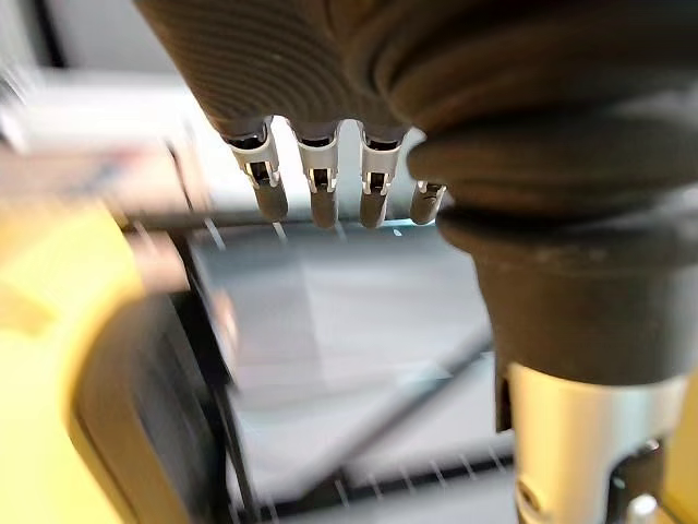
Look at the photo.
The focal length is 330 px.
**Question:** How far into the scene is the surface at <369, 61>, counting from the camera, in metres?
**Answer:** It's about 0.061 metres away.

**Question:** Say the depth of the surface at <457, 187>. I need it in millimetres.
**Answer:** 62 millimetres from the camera.

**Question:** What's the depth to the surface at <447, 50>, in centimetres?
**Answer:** It's roughly 4.9 centimetres from the lens.

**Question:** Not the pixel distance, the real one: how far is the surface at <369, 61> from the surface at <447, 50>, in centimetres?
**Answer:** My estimate is 1.7 centimetres.

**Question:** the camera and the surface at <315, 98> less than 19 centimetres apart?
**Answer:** yes

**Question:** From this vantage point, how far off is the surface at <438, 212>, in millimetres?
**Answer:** About 71 millimetres.

